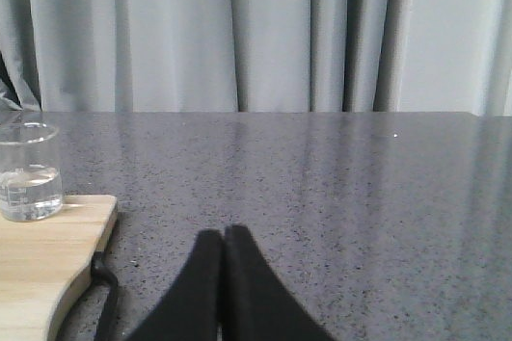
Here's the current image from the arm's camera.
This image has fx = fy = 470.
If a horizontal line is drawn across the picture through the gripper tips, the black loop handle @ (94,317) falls below it.
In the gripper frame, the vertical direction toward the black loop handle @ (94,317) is down.
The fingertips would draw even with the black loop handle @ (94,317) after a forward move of 11.8 centimeters.
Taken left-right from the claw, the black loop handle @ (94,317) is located 7.4 centimeters left.
